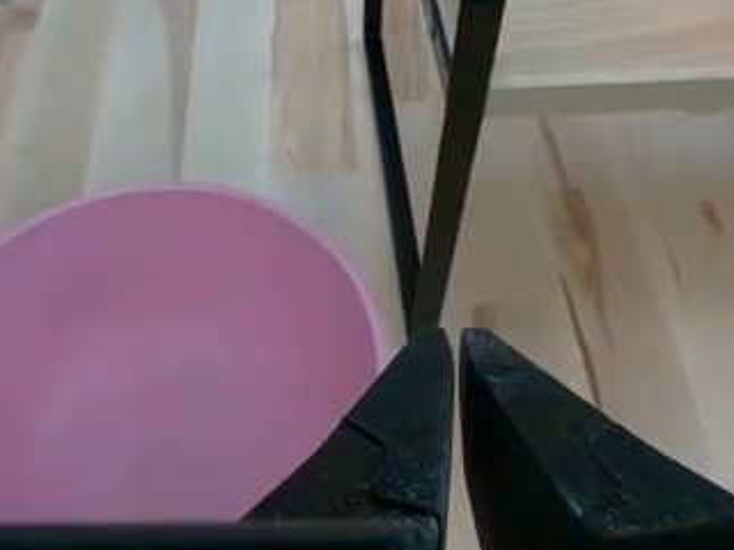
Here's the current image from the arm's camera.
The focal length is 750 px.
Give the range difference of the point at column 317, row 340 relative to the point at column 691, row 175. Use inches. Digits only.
-4.0

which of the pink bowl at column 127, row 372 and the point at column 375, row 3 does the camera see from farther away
point at column 375, row 3

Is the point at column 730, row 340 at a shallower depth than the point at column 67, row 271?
no

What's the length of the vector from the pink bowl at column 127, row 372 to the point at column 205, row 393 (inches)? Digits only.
1.2

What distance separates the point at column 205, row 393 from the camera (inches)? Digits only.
11.7

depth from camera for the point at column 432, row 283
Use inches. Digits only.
11.0

